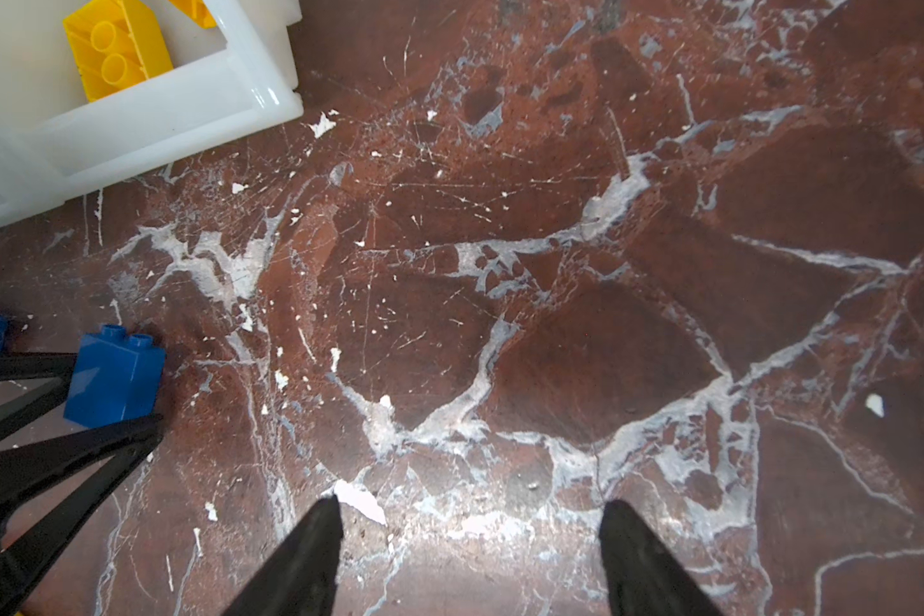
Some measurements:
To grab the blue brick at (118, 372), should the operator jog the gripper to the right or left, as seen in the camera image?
left
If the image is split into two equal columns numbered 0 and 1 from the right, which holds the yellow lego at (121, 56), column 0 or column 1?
column 1
